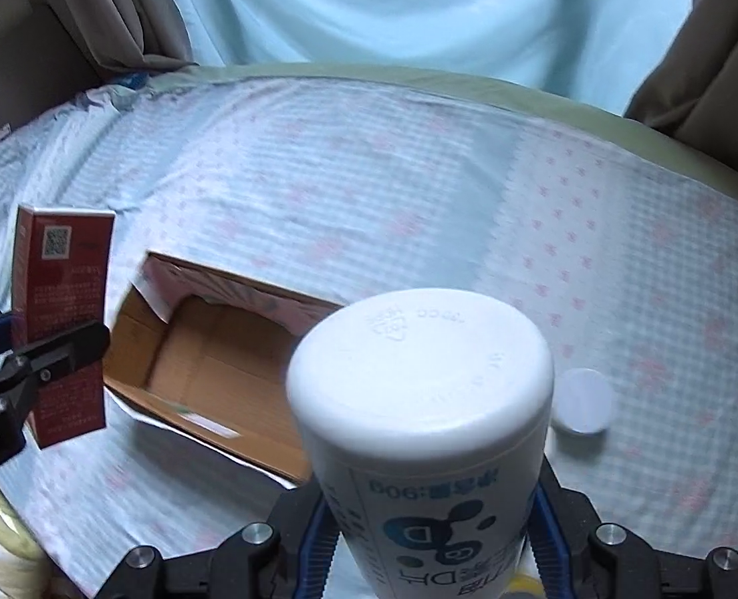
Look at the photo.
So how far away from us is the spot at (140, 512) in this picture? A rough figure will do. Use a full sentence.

The distance between the lens and the spot at (140, 512) is 17 inches.

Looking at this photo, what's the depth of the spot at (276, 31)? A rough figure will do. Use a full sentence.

The camera is separated from the spot at (276, 31) by 38 inches.

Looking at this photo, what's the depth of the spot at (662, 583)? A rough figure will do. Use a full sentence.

From where the picture was taken, the spot at (662, 583) is about 2 inches away.

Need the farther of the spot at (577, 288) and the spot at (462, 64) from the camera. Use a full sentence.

Comparing the spot at (577, 288) with the spot at (462, 64), the object at greater depth is the spot at (462, 64).

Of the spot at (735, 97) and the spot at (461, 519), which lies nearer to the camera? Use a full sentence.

Of the spot at (735, 97) and the spot at (461, 519), the shallower in depth is the spot at (461, 519).

